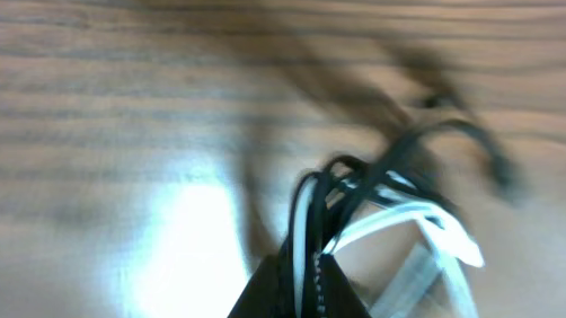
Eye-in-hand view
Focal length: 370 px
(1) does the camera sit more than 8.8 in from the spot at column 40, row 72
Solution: no
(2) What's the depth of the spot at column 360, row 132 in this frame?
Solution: 17.4 cm
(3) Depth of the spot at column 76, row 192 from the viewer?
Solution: 15.6 cm
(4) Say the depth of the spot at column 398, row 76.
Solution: 16.8 cm
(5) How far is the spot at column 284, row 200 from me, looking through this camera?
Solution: 17.7 cm
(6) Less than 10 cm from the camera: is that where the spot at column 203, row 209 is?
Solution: no
